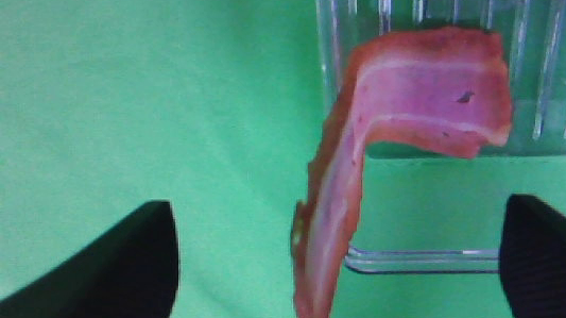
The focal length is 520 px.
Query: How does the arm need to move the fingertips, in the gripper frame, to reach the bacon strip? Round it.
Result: Right: 3 cm, up: 1 cm, forward: 7 cm.
